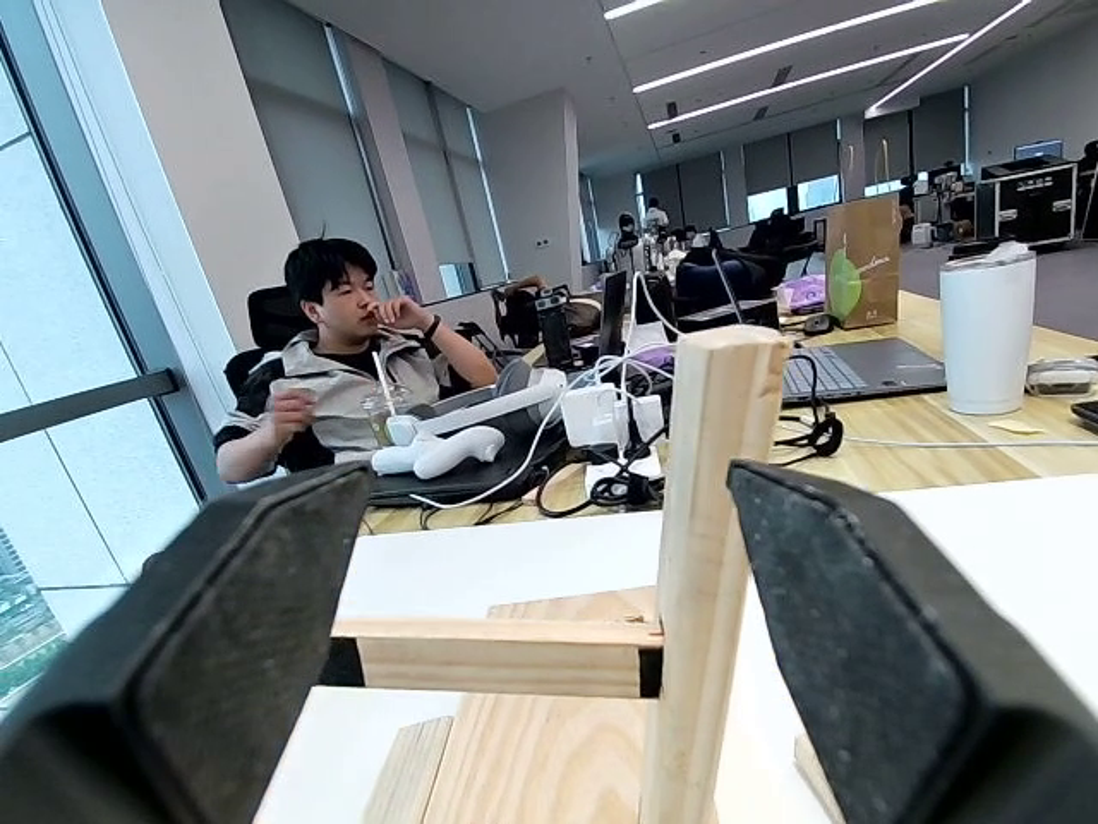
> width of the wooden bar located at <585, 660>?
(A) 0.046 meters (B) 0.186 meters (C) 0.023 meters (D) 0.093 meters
C
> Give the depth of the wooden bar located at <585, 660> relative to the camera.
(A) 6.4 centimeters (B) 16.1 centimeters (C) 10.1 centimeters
B
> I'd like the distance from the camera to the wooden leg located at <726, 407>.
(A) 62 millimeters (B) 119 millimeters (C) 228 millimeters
B
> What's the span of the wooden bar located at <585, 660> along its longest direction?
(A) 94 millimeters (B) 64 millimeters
A
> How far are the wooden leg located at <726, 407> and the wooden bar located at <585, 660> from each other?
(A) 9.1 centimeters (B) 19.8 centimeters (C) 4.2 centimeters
A
